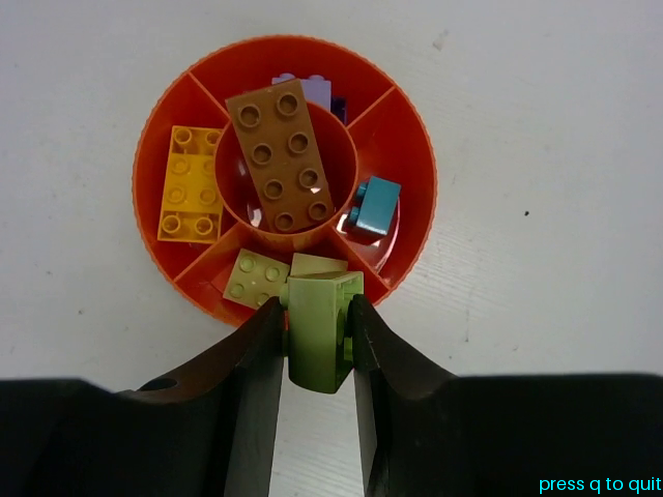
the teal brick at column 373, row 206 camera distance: 0.235 meters
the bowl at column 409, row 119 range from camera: 0.210 meters
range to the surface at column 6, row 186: 0.278 meters
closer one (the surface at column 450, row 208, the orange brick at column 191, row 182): The orange brick at column 191, row 182
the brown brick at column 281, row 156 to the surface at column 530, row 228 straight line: 0.215 meters
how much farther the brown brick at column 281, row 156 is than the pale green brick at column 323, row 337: 0.043 meters
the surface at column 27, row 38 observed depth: 0.287 meters
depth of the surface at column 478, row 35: 0.314 meters
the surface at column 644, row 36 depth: 0.326 meters
